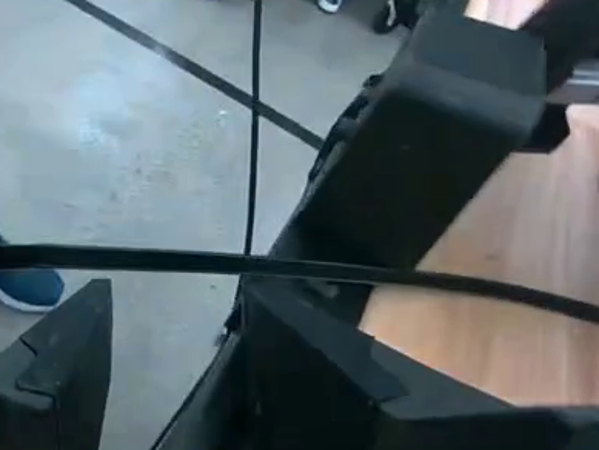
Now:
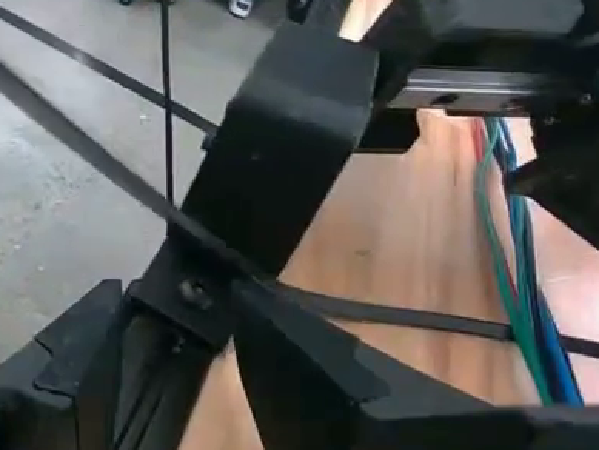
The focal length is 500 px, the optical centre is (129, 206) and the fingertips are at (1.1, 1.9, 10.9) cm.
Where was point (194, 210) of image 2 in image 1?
[327, 201]
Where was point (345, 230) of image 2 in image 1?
[472, 235]
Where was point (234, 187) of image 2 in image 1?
[375, 178]
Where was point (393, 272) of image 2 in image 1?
[528, 276]
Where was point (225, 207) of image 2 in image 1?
[362, 199]
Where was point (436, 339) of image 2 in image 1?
[581, 344]
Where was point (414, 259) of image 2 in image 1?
[553, 264]
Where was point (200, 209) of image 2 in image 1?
[335, 200]
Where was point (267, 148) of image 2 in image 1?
[418, 138]
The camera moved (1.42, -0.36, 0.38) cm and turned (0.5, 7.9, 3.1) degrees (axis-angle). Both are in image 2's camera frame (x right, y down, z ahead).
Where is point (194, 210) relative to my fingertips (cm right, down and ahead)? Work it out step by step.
Same point in image 1: (327, 201)
Lens distortion: small
Without the rotation = (327, 201) rotated by (-0.5, -7.9, -3.1) degrees = (251, 197)
Parallax in x = 251 - 194 = 57 px
Pixels from centre = 251 - 129 = 122 px
Depth = (focal length * move right - pixels from centre * move ahead) / parallax = (500 * 1.42 - 122 * 0.38) / 57 = (710 - 46.36) / 57 = 663.64 / 57 = 11.6 cm
Right of the camera = (x - centre x) * depth / focal length = (194 - 129) * 11.6 / 500 = 1.5 cm
Down from the camera = (y - centre y) * depth / focal length = (210 - 206) * 11.6 / 500 = 0.1 cm
From the fingertips = (right, down, depth) - fingertips = (1.5, 0.1, 11.6) - (1.1, 1.9, 10.9) = (0.4, -1.8, 0.7) cm
If I closed now, would that point be between the fingertips? maybe
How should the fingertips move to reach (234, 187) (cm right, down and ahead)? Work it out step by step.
Same point in image 1: (375, 178)
Lens distortion: small
Without the rotation = (375, 178) rotated by (-0.5, -7.9, -3.1) degrees = (293, 173)
Parallax in x = 293 - 234 = 59 px
Pixels from centre = 293 - 129 = 164 px
Depth = (focal length * move right - pixels from centre * move ahead) / parallax = (500 * 1.42 - 164 * 0.38) / 59 = (710 - 62.32) / 59 = 647.68 / 59 = 11.0 cm
Right of the camera = (x - centre x) * depth / focal length = (234 - 129) * 11.0 / 500 = 2.3 cm
Down from the camera = (y - centre y) * depth / focal length = (187 - 206) * 11.0 / 500 = -0.4 cm
From the fingertips = (right, down, depth) - fingertips = (2.3, -0.4, 11.0) - (1.1, 1.9, 10.9) = (1.2, -2.3, 0.1) cm
If I closed now, would that point be between the fingertips? no
